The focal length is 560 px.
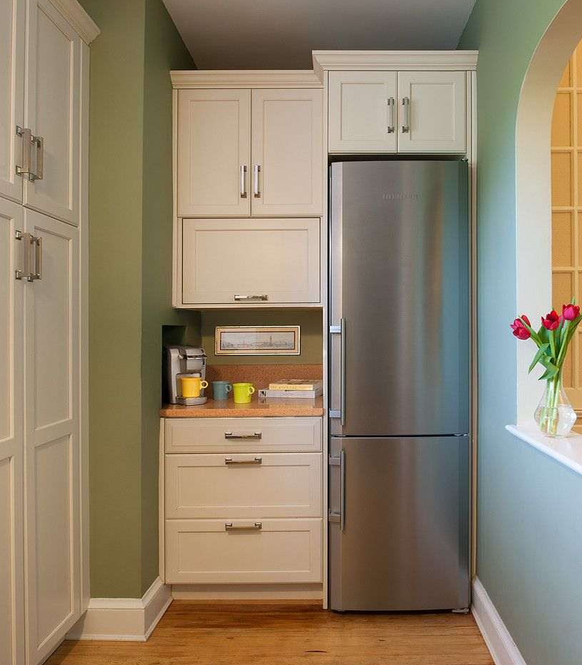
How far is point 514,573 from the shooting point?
1.98 m

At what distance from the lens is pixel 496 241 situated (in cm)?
219

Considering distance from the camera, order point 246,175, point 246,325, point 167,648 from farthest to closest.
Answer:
point 246,325
point 246,175
point 167,648

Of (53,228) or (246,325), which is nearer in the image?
(53,228)

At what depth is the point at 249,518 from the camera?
2583mm

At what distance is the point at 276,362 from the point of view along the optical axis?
3.24 metres

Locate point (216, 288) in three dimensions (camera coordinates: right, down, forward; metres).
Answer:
(-0.37, -0.22, 2.78)

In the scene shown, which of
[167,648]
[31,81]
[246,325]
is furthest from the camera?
[246,325]

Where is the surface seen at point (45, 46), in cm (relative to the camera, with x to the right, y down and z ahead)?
(-85, -99, 195)

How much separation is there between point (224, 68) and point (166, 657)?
3.00 m

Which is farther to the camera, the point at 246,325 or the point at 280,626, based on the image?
the point at 246,325

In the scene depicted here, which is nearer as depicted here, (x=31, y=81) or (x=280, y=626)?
(x=31, y=81)

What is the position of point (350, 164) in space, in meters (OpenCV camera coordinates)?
(0.26, -0.73, 2.43)

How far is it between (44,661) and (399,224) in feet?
7.19

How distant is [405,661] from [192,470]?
1167 millimetres

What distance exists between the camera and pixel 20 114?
180cm

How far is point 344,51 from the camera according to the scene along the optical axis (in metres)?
2.51

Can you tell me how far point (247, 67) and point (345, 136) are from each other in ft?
3.42

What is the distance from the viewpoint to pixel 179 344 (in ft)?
9.86

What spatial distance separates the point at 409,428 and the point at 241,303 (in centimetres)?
100

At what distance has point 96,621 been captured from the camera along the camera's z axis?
2333 mm

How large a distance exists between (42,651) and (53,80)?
78.3 inches

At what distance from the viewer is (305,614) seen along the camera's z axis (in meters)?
2.52
